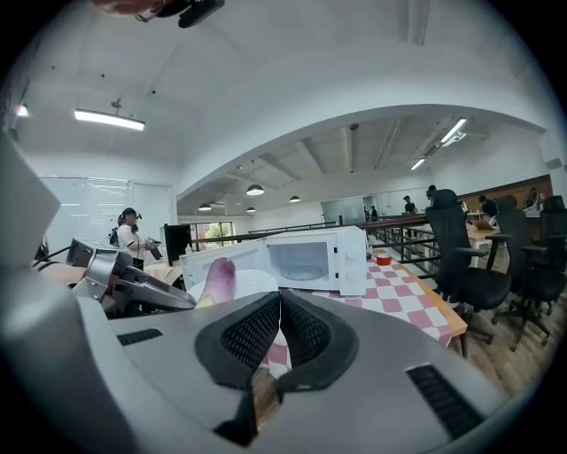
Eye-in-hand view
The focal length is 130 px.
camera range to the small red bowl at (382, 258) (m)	0.7
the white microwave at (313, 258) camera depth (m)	0.8
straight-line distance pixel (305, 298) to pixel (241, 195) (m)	5.8
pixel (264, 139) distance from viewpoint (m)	1.6
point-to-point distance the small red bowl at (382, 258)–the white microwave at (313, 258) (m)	0.4
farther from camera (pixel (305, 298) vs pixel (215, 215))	pixel (215, 215)
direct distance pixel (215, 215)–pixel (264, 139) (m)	4.6
